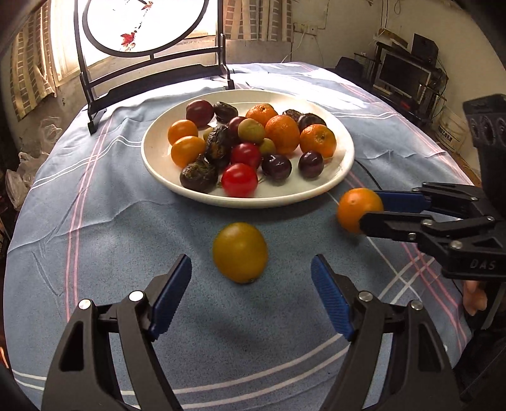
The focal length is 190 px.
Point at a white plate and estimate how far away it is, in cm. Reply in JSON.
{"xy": [342, 158], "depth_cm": 19.3}
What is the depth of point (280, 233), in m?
0.16
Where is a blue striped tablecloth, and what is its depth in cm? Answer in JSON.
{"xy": [95, 239], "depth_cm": 14.8}
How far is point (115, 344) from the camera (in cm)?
9.4
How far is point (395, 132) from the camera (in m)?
0.32
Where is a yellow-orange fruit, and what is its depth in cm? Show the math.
Pixel: (239, 251)
Edge pixels: (223, 228), (258, 277)
Size in the image = √((258 - 223)² + (277 - 228)²) = 60 px
Physical size ≈ 4.1 cm
Distance = focal length × physical size / size in the image = 190 × 4.1 / 60 = 13.0 cm
